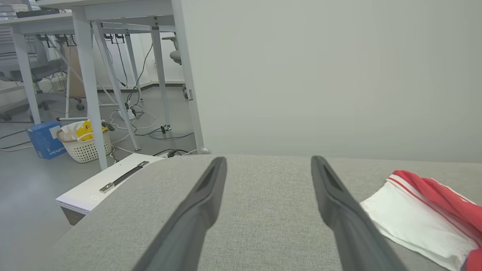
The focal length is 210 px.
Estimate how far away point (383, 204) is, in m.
0.315
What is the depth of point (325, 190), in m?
0.083
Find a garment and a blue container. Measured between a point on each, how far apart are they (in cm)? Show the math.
Garment: pixel (423, 215), depth ≈ 29.2 cm
Blue container: pixel (49, 147), depth ≈ 125.8 cm
Offset across the image ≈ 153.7 cm
Depth offset = 125.8 - 29.2 = 96.6 cm
Straight-line distance = √(offset across the image² + depth offset²) = √(153.7² + 96.6²) = 181.5 cm
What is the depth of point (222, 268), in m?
0.242
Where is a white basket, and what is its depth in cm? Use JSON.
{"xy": [81, 149], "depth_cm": 118.5}
